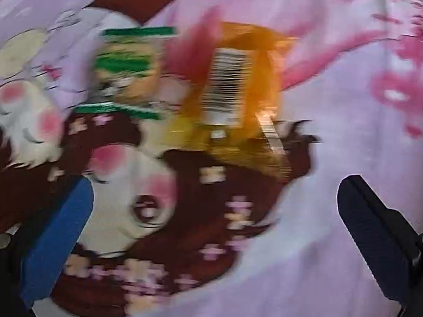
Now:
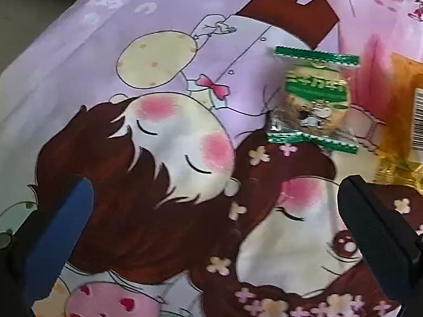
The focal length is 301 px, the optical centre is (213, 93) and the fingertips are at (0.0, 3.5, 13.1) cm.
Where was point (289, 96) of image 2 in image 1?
[96, 71]
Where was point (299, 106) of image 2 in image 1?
[102, 79]
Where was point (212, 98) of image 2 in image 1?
[48, 80]
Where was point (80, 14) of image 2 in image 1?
out of view
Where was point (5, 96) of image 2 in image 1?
out of view
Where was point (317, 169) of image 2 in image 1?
[125, 136]
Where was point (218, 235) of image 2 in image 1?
[41, 195]
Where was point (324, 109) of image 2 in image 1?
[125, 78]
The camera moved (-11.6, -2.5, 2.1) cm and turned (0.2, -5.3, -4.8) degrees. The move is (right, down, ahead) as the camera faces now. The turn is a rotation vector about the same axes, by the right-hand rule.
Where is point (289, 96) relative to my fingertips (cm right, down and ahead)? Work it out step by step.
Same point in image 1: (96, 71)
Lens distortion: small
With the camera's turn undone = (96, 71) rotated by (-0.2, 5.3, 4.8) degrees = (129, 64)
Disparity in x = 129 - 289 = -160 px
Pixels from centre = 129 - 213 = -84 px
Depth = (focal length · move right - pixels from centre · move ahead) / disparity = (301 · (-11.6) - (-84) · 2.1) / (-160) = (-3491.6 - (-176.4)) / (-160) = -3315.2 / (-160) = 20.7 cm
Right of the camera = (x - centre x) · depth / focal length = (289 - 213) · 20.7 / 301 = 5.2 cm
Down from the camera = (y - centre y) · depth / focal length = (96 - 93) · 20.7 / 301 = 0.2 cm
Offset = (right, down, depth) - fingertips = (5.2, 0.2, 20.7) - (0.0, 3.5, 13.1) = (5.2, -3.3, 7.6) cm
Between the fingers? no
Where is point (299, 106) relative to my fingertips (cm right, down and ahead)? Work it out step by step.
Same point in image 1: (102, 79)
Lens distortion: small
With the camera's turn undone = (102, 79) rotated by (-0.2, 5.3, 4.8) degrees = (134, 73)
Disparity in x = 134 - 299 = -165 px
Pixels from centre = 134 - 213 = -79 px
Depth = (focal length · move right - pixels from centre · move ahead) / disparity = (301 · (-11.6) - (-79) · 2.1) / (-165) = (-3491.6 - (-165.9)) / (-165) = -3325.7 / (-165) = 20.2 cm
Right of the camera ≈ 5.9 cm
Down from the camera ≈ 0.9 cm
Offset = (right, down, depth) - fingertips = (5.9, 0.9, 20.2) - (0.0, 3.5, 13.1) = (5.9, -2.6, 7.1) cm
Between the fingers? no
